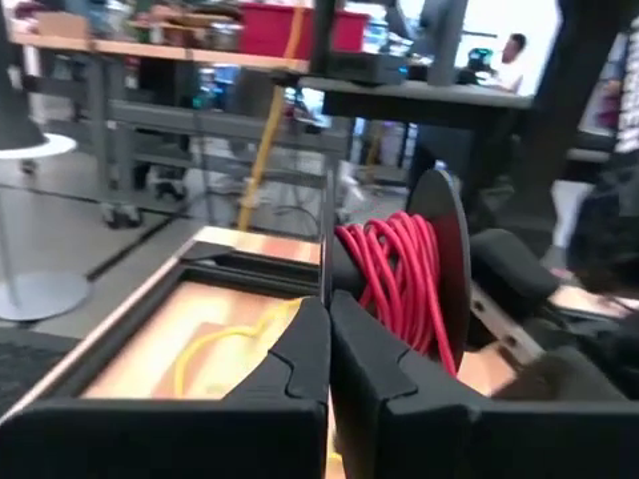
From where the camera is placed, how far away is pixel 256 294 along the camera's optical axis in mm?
544

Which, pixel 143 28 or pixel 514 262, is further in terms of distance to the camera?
pixel 143 28

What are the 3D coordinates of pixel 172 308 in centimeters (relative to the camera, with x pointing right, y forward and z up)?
(-17.2, 48.9, -8.0)

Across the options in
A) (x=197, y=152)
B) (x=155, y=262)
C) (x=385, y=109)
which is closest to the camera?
(x=385, y=109)

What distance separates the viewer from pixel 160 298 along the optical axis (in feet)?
1.586

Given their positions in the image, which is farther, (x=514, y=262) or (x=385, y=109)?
(x=385, y=109)

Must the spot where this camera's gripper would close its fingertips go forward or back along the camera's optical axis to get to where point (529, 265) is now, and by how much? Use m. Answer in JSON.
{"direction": "forward", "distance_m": 0.088}

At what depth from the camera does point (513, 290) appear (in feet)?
0.652

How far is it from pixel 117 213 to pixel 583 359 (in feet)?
8.425

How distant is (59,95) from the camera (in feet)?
9.637

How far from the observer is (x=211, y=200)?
301.0cm

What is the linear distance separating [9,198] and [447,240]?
3191mm

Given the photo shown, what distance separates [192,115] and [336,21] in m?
1.563

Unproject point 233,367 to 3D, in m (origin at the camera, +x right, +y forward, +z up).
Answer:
(-0.084, 0.413, -0.125)

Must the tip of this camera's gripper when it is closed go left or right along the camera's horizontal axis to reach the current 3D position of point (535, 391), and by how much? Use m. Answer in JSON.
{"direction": "right", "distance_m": 0.088}

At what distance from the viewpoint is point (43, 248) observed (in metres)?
2.044

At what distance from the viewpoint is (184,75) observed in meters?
2.531

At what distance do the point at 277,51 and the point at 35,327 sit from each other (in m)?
1.461

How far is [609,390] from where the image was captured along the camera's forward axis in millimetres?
165

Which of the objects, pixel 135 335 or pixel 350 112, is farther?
pixel 350 112

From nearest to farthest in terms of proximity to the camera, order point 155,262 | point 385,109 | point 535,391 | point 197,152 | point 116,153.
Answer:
1. point 535,391
2. point 385,109
3. point 155,262
4. point 116,153
5. point 197,152

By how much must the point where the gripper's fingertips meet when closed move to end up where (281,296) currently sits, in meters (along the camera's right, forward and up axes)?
(-0.049, 0.432, -0.051)

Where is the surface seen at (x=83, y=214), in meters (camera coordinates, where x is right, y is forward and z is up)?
(-1.433, 2.486, 0.150)

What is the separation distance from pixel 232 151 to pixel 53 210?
1.156 meters

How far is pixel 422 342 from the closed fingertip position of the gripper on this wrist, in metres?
0.035

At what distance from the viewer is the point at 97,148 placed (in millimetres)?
2263

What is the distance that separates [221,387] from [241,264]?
224mm
